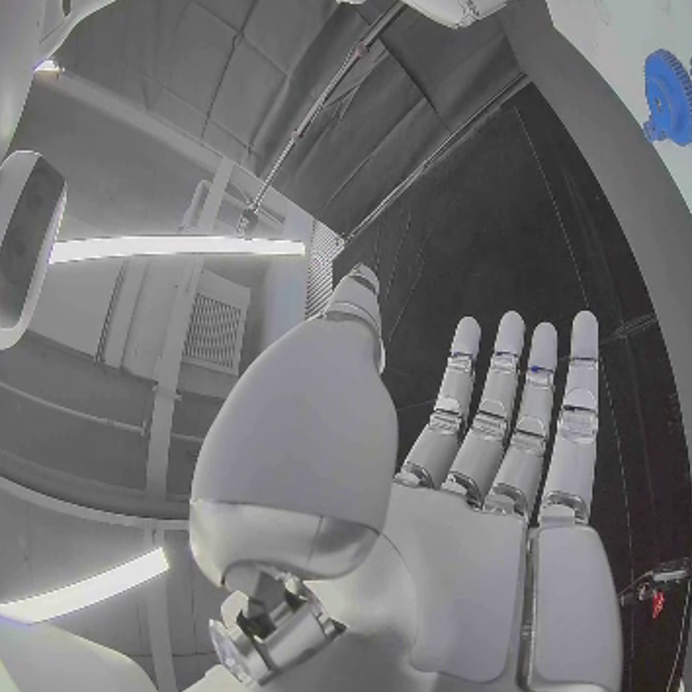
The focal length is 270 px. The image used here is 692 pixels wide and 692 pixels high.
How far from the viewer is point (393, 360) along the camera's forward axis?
108.0 centimetres

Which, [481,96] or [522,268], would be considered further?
[481,96]

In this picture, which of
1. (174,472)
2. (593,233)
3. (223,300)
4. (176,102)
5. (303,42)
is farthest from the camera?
(223,300)

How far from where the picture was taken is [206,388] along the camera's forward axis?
1293 millimetres

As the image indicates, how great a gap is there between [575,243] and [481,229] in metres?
0.346

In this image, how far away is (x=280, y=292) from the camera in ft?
5.557

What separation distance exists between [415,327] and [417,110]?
0.811m

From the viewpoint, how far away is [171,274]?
49.92 inches

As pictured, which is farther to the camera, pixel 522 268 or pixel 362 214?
pixel 362 214

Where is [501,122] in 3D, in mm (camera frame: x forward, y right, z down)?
(831, 630, -760)

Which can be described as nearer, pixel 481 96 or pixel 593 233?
pixel 593 233

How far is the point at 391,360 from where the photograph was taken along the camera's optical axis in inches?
42.02

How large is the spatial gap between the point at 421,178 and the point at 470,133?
11.46 inches

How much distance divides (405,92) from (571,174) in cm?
74.6

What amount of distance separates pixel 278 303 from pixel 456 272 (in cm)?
113.6

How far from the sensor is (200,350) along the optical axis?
1304mm

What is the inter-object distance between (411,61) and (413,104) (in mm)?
171

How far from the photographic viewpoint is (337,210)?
141.3 cm

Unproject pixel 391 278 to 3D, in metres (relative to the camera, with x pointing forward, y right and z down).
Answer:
(1.175, 0.205, -0.246)

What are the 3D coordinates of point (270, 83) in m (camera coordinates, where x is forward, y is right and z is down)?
(0.919, -0.358, -0.897)

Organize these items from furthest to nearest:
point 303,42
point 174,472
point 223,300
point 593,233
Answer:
point 223,300 > point 174,472 > point 303,42 > point 593,233

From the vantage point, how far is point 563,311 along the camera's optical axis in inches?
24.10

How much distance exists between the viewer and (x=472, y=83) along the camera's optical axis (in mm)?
878
